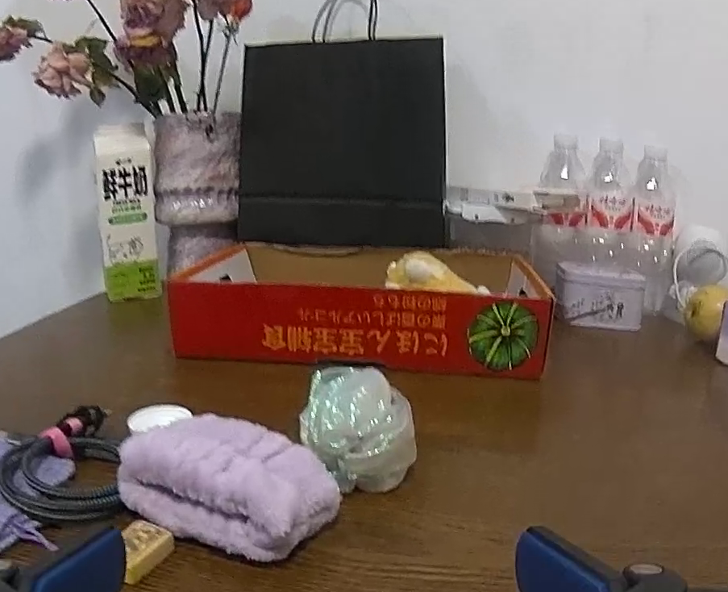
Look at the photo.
Q1. What's the camera's distance to the point at (598,323)? Roughly is fine. Write numbers in words.
A1. Sixty-eight centimetres

Q2. does the milk carton at (126,233) sit further than 30 centimetres away from the lens
Return a boolean.
A2. True

Q3. the depth at the red box at (359,328)? Roughly is fine. Write numbers in words.
A3. Fifty centimetres

Q4. What's the camera's distance to the point at (187,228)? Roughly is fine. Write numbers in words.
A4. Seventy-seven centimetres

Q5. What's the z-distance of the point at (28,118) from the camera? Roughly is fine. Write numbers in words.
A5. Ninety centimetres

Q6. The point at (500,448) and the point at (508,576): which one is nearer to the camera?
A6. The point at (508,576)

